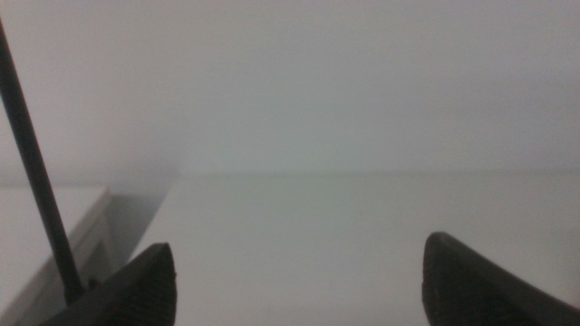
Operator: Must the jaws be moved left so they line up with the thin dark rod at 36,172?
Robot: Yes.
Operator: Going 10 centimetres along the direction the fingers point: short of the thin dark rod at 36,172 still?
Robot: Yes.
